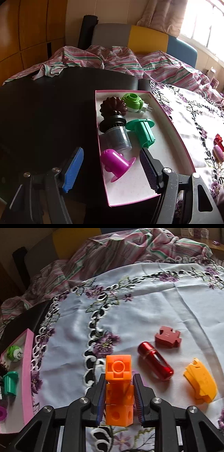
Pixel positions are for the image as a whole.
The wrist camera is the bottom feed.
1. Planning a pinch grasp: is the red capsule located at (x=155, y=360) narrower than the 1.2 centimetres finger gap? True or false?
false
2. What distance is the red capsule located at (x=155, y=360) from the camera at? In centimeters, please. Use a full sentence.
The camera sees the red capsule located at (x=155, y=360) at a depth of 17.5 centimetres.
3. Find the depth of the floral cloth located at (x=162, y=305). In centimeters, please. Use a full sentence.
The z-distance from the camera to the floral cloth located at (x=162, y=305) is 26.4 centimetres.
